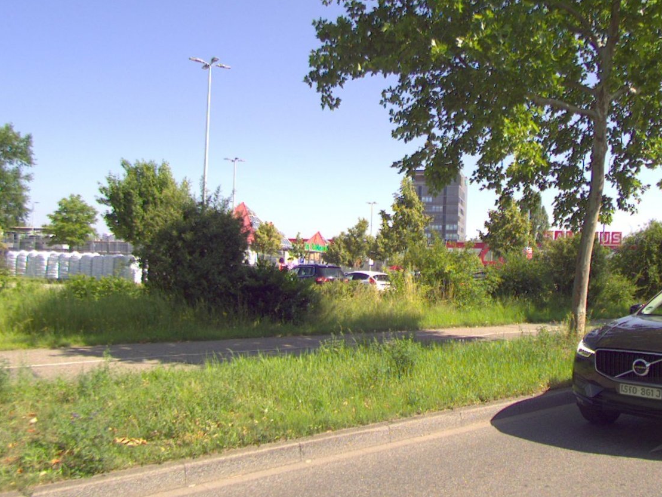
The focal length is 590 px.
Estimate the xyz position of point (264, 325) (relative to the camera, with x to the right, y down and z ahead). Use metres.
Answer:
(-1.60, 1.82, 14.40)

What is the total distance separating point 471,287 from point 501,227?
14.7m

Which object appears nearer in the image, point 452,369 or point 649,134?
point 452,369

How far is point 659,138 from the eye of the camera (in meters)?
11.6

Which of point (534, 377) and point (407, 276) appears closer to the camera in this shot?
point (534, 377)

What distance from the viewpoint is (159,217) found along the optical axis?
1514 centimetres

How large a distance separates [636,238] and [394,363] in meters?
24.9

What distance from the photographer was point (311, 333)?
14.5 m

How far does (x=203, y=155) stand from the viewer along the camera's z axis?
34.4 metres

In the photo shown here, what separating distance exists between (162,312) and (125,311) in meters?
0.79

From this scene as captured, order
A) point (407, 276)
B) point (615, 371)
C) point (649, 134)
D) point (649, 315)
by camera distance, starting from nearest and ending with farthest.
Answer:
point (615, 371) < point (649, 315) < point (649, 134) < point (407, 276)

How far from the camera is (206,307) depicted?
48.9 feet

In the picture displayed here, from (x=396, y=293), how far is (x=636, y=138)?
30.4ft

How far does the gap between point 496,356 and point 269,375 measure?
10.5 ft

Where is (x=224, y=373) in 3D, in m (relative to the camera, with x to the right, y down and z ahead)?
(-1.35, 1.53, 7.57)

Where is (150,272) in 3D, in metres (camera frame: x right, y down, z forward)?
(-4.53, 0.60, 15.16)

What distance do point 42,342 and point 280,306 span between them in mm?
5841

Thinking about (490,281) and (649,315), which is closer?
(649,315)

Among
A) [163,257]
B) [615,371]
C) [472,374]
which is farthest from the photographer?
[163,257]

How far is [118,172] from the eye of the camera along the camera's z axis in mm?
34208

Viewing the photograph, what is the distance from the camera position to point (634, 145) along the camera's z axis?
12.1m

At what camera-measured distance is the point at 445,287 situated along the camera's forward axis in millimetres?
20088

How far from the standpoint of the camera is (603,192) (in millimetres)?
13198
